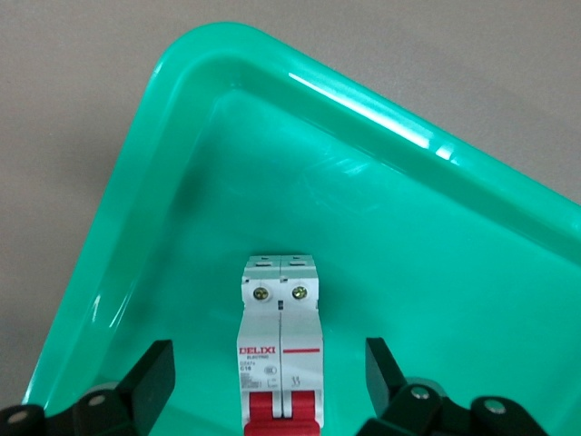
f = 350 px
Please report the distance between the lens and the breaker located at (281,350).

It's 14.3 centimetres away.

Could you tell me how far apart the green tray located at (136,182) and the breaker located at (281,350) really are?

Estimated: 10.0 centimetres.

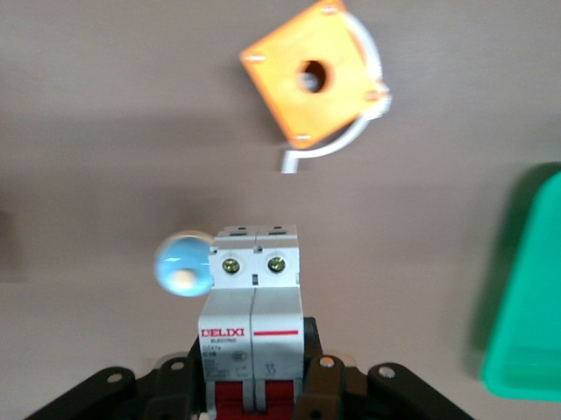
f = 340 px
Please report the distance between the lens and the spot at pixel (41,26).

It's 27.8 centimetres away.

Could you tell me how far apart the breaker located at (252,302) and the spot at pixel (37,27) really are?

Estimated: 30.7 centimetres.

